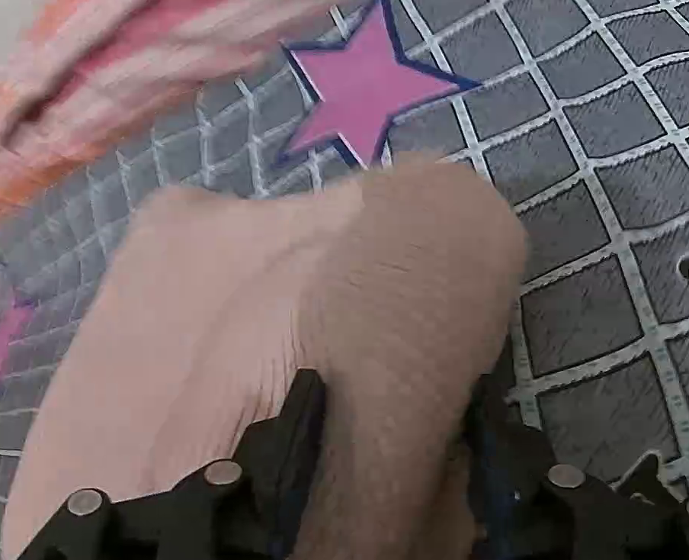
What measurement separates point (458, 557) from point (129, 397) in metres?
0.137

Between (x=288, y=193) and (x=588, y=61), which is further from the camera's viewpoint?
(x=288, y=193)

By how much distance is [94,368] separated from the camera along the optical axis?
0.655 ft

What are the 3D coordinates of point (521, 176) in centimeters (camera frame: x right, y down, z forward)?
(7.3, -4.3, 18.2)

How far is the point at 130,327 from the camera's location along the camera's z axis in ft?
0.673

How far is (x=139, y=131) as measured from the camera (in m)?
0.353

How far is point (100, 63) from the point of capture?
0.330 metres

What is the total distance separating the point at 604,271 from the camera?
0.453ft

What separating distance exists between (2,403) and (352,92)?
0.405m

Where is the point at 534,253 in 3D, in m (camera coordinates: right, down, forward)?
(0.068, -0.009, 0.159)

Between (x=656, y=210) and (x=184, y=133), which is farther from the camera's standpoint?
(x=184, y=133)

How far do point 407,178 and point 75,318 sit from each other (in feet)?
1.100

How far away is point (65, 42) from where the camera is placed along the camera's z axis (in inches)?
12.43

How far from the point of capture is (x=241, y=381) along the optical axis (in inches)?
5.27

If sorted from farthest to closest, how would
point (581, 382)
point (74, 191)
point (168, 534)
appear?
point (74, 191), point (581, 382), point (168, 534)

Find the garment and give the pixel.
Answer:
(265, 298)

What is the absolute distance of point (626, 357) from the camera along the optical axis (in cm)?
11.8

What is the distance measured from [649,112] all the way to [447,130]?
0.097m
